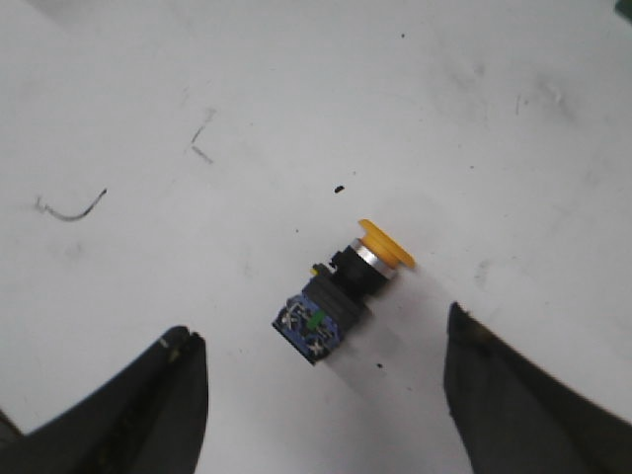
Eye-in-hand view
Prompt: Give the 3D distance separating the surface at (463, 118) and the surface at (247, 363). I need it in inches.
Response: About 7.4 inches apart.

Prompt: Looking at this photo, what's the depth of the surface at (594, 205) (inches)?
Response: The depth is 10.5 inches.

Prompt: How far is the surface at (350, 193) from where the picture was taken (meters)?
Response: Maybe 0.284 meters.

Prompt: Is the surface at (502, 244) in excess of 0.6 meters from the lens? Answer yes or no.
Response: No.

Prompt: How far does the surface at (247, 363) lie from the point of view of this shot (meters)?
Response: Its depth is about 0.283 meters.

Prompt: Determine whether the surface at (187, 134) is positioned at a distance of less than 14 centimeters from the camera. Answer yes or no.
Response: No.

